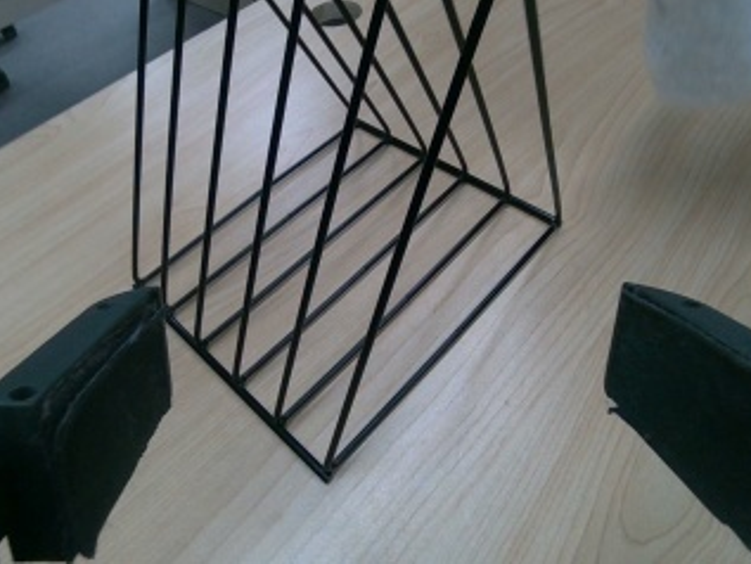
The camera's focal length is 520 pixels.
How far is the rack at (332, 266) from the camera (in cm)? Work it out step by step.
Physical size ≈ 24.9 cm
Opposite edges: (133, 238), (548, 238)
Size in the image = 548 − 133 = 415 px
Distance from the camera = focal length × physical size / size in the image = 520 × 24.9 / 415 = 31.2 cm
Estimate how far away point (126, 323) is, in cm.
8.0
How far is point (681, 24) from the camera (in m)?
0.258
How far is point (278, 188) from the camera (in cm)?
33.8
